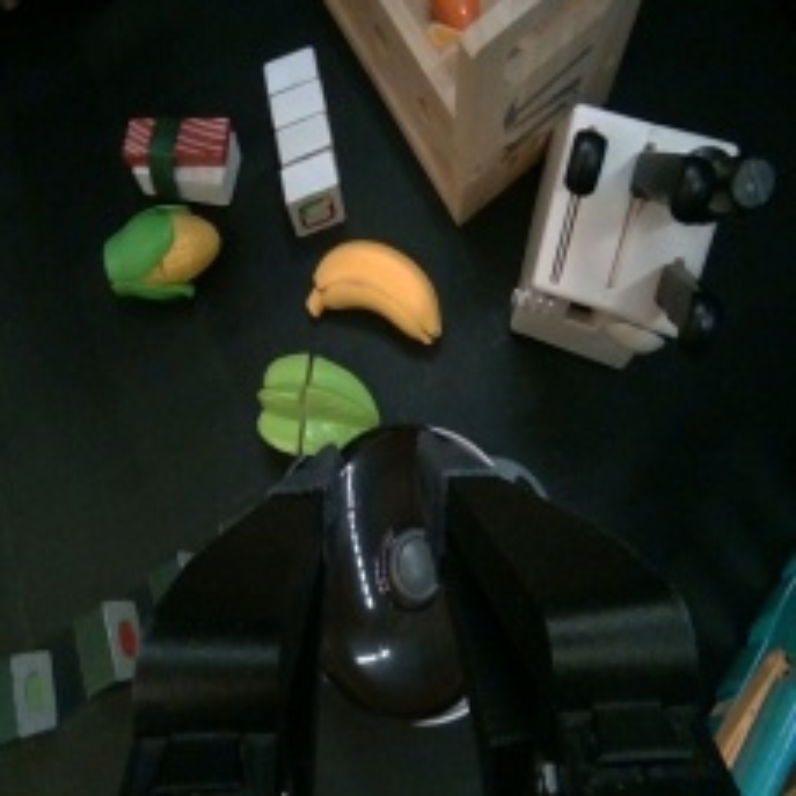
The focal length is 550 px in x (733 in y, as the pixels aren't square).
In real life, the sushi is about 76 mm long.
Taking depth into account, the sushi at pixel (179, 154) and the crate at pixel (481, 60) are 209 mm apart.
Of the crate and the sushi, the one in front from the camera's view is the crate.
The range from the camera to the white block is 374 mm.
